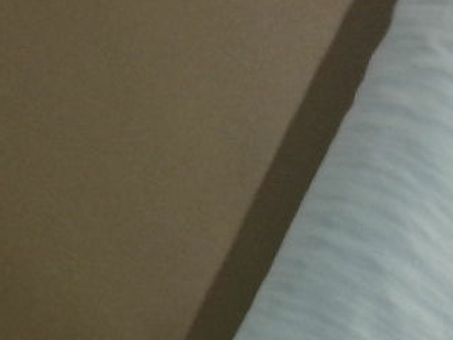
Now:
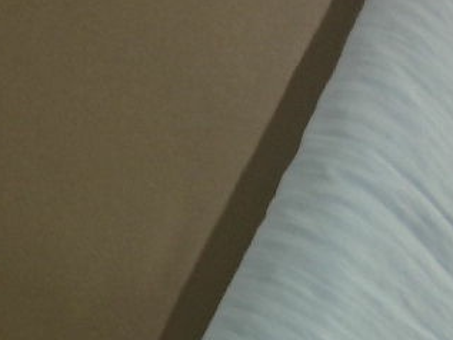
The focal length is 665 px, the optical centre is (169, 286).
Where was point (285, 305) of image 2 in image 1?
[382, 191]
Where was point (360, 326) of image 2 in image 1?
out of view
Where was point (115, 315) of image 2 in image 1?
[187, 203]
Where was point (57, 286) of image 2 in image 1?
[123, 168]
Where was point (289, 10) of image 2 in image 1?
out of view
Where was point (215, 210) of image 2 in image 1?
[298, 88]
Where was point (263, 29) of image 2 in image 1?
out of view
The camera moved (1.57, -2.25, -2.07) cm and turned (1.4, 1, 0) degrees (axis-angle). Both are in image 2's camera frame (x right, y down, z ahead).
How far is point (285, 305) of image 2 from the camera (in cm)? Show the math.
Same point in image 1: (382, 191)
Lens distortion: small
With the camera's turn undone = (382, 191) rotated by (-1.4, -1, 0) degrees = (369, 208)
Parallax in y = 208 - 305 = -97 px
Pixels from centre = 208 - 286 = -78 px
Depth = (focal length * move down - pixels from centre * move ahead) / parallax = (665 * (-2.25) - (-78) * (-2.07)) / (-97) = (-1496.25 - 161.46) / (-97) = -1657.71 / (-97) = 17.1 cm
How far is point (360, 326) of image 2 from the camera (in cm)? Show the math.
Same point in image 1: out of view, so can't triangulate
Depth by eye ~ 18.0 cm
